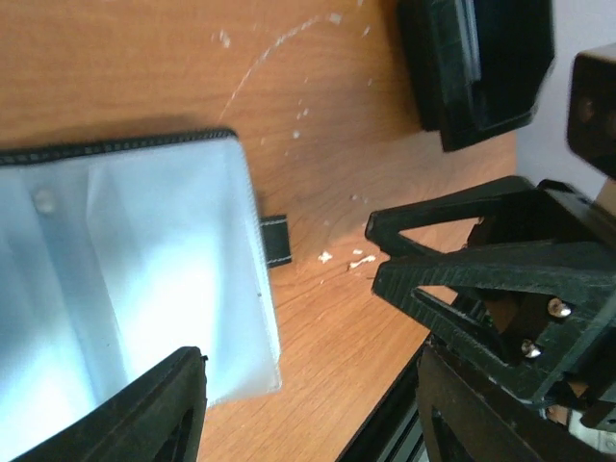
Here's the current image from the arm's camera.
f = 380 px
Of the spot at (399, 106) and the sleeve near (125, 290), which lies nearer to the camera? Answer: the sleeve near (125, 290)
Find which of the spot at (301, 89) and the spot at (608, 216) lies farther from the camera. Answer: the spot at (301, 89)
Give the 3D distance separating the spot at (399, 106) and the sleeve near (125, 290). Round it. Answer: 24 centimetres
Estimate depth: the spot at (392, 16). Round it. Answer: 27 centimetres
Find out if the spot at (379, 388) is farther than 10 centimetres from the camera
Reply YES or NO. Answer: YES
